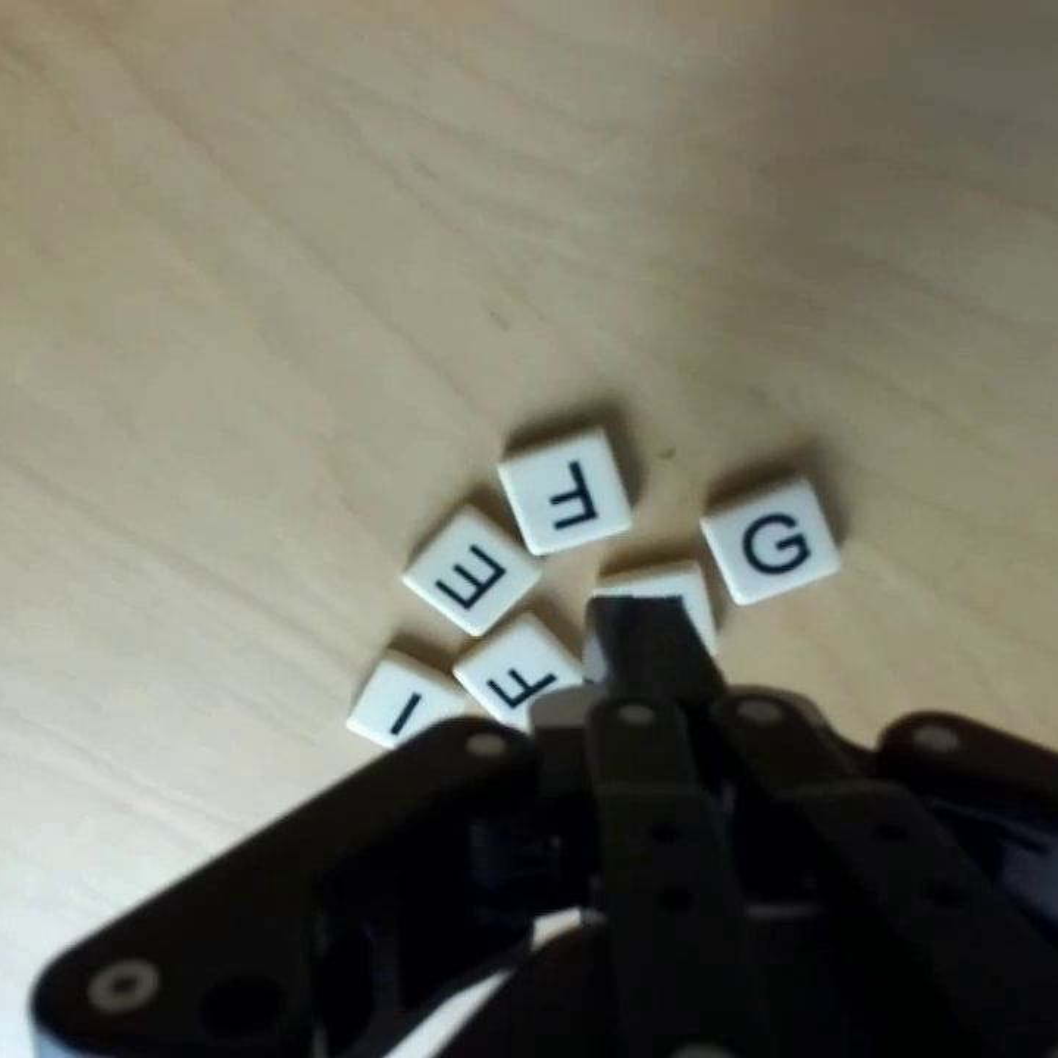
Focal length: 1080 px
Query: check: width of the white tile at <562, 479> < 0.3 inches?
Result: no
